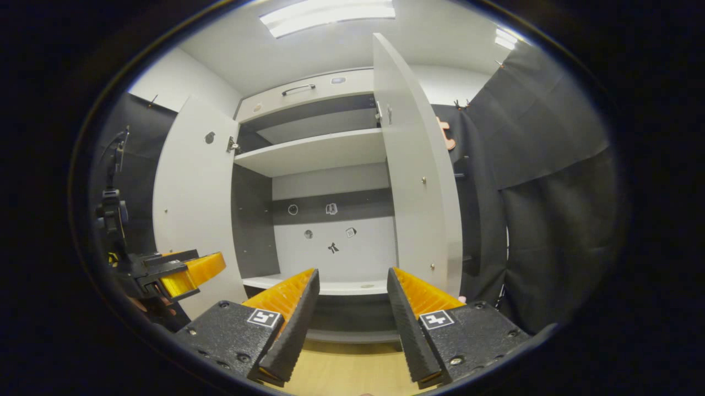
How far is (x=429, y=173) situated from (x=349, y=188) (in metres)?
0.56

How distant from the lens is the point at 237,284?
40.6cm

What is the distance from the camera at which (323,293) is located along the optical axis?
1.299 ft

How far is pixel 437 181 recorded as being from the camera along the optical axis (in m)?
0.13

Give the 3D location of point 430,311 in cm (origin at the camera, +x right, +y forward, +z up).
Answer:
(4.4, 7.5, -7.1)

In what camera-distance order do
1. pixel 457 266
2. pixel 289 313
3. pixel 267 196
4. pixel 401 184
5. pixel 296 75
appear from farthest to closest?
1. pixel 267 196
2. pixel 296 75
3. pixel 401 184
4. pixel 457 266
5. pixel 289 313

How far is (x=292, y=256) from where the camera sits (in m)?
0.69

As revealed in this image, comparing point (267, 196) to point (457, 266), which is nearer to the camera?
point (457, 266)

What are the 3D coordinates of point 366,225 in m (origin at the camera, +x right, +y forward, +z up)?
(0.050, 0.670, -0.102)

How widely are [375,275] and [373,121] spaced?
0.67m

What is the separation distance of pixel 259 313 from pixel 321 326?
620 mm

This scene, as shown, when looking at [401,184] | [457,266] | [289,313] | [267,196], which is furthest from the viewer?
[267,196]

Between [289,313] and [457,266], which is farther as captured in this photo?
[457,266]

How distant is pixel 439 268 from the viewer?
136mm

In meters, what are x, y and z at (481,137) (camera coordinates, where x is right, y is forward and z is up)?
(0.852, 0.878, 0.490)

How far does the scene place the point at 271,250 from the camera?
2.125 ft

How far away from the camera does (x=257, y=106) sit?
1.520 feet

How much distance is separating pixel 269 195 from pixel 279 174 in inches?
4.54

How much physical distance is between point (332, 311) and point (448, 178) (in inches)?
24.51

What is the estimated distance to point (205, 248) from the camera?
343mm

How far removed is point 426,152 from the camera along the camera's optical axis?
14.7cm

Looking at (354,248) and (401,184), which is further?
(354,248)

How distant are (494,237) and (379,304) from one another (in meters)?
0.82
